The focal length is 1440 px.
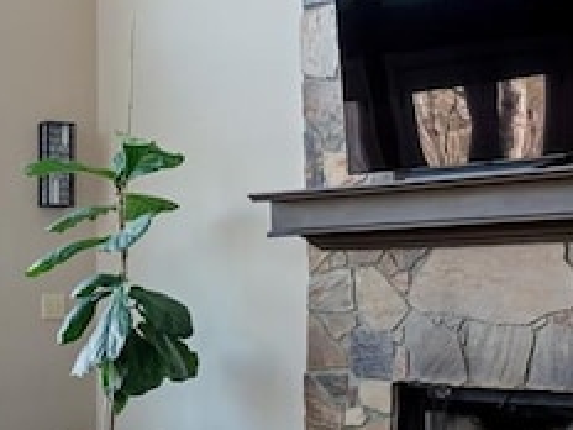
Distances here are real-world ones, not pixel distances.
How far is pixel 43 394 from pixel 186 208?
112 centimetres

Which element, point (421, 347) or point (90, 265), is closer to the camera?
point (421, 347)

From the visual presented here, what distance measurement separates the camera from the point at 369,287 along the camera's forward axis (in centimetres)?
546

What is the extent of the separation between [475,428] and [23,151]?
8.10 feet

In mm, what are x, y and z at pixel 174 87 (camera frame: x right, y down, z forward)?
(-491, -553, 6327)

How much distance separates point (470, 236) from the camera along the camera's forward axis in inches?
201

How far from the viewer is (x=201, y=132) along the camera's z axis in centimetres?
618

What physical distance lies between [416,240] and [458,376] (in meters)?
0.51

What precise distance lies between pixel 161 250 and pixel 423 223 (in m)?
1.61

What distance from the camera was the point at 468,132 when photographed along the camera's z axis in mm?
5021

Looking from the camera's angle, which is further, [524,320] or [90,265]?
[90,265]

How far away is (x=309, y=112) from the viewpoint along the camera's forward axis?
571cm

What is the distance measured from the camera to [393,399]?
5.37 metres

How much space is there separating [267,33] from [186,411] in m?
1.64

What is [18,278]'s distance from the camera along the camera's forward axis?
6.44 meters

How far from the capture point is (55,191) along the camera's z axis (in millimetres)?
6540

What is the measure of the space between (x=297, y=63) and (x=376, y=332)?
1141mm

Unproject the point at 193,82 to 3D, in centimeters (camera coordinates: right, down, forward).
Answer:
(-40, -56, 624)

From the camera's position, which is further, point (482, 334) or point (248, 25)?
point (248, 25)

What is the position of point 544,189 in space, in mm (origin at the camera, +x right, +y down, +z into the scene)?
(815, -77, 4753)

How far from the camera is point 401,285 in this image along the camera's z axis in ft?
17.6
